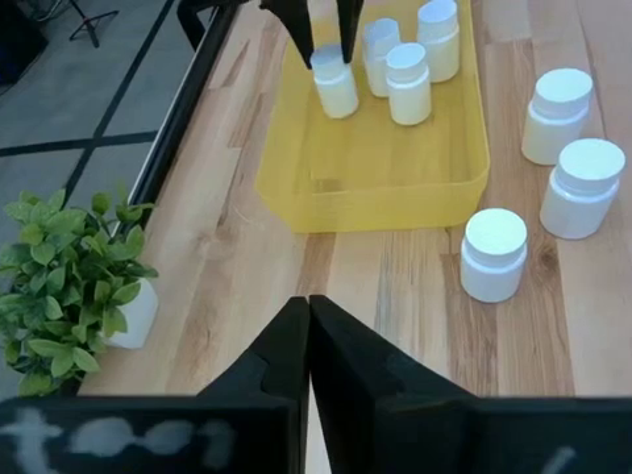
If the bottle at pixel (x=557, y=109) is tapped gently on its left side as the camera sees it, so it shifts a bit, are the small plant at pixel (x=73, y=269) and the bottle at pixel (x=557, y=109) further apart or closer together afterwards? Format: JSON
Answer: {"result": "further apart"}
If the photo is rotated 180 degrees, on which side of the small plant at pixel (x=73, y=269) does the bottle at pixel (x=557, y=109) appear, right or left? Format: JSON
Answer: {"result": "left"}
